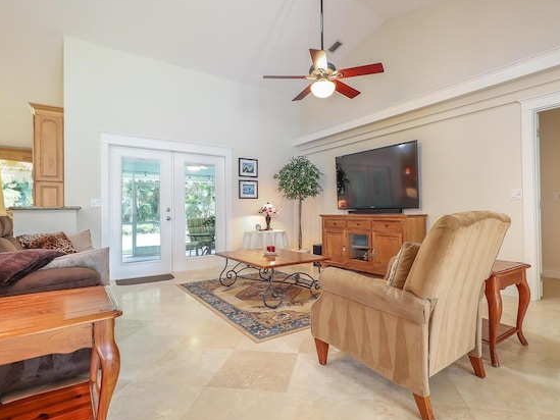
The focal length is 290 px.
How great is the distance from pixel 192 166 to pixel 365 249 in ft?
10.5

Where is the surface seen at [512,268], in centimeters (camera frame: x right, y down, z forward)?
(152, 38, 184)

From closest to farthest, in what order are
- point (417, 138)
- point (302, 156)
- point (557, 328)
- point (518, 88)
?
1. point (557, 328)
2. point (518, 88)
3. point (417, 138)
4. point (302, 156)

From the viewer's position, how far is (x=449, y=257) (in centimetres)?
127

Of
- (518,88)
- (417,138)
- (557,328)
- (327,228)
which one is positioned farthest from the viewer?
(327,228)

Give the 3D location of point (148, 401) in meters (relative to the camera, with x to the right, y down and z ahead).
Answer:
(-0.69, 1.00, 1.56)

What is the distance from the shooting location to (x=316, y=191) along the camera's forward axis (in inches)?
217

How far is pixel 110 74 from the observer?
14.3 ft

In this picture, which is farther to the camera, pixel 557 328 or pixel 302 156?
pixel 302 156

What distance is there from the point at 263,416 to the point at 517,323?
1.93 meters

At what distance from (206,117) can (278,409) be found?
185 inches

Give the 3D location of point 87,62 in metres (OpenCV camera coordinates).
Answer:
(-2.70, -2.07, 4.21)

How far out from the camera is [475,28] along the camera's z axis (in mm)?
3385

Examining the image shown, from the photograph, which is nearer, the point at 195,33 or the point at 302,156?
the point at 195,33

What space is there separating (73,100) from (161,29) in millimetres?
1559

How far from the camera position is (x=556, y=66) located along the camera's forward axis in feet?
8.95

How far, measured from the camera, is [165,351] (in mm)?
2111

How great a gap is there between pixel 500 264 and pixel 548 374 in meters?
0.68

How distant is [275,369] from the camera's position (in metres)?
1.82

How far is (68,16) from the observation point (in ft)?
12.5

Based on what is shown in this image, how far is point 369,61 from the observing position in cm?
471

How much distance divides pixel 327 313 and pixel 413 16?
4.37m

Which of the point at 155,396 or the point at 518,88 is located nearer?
the point at 155,396
